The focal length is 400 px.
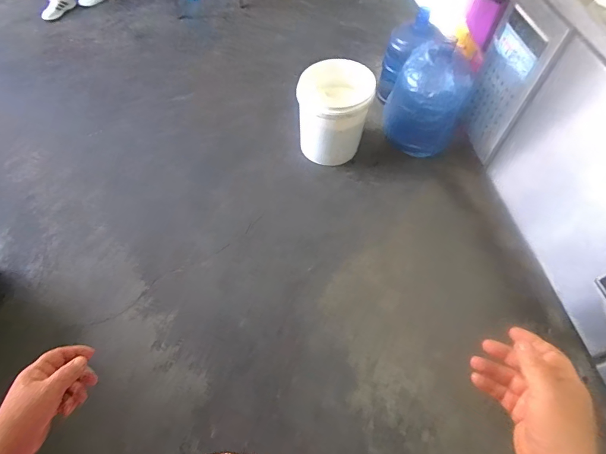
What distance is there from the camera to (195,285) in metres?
1.536

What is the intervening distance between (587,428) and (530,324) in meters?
1.232

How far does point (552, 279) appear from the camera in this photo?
1.390 m

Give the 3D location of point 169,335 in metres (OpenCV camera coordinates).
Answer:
(-0.500, 0.403, 1.419)

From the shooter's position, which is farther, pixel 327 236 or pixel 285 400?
pixel 327 236

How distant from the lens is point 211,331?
1439 millimetres

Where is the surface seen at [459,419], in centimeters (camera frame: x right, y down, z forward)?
(47.7, 60.2, 132.2)

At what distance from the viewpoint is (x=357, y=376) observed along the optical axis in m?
1.403

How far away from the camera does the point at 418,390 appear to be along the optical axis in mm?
1392

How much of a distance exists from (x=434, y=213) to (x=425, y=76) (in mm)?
551

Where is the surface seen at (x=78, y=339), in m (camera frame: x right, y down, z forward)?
(-0.839, 0.420, 1.385)

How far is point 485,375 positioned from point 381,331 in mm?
1077

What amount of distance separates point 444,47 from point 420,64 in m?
0.101

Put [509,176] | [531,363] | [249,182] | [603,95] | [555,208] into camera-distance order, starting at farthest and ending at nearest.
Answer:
[249,182]
[509,176]
[555,208]
[603,95]
[531,363]

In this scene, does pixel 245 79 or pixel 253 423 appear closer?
pixel 253 423

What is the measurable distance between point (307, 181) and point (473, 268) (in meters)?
0.767

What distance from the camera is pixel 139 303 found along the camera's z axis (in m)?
1.477

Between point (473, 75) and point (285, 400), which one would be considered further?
point (473, 75)

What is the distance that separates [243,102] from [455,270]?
55.19 inches

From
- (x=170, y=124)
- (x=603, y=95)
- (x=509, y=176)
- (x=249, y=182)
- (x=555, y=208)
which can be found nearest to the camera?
(x=603, y=95)

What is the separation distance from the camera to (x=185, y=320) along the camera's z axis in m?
1.454

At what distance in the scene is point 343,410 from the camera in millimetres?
1337

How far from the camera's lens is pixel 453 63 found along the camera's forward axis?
1.636m
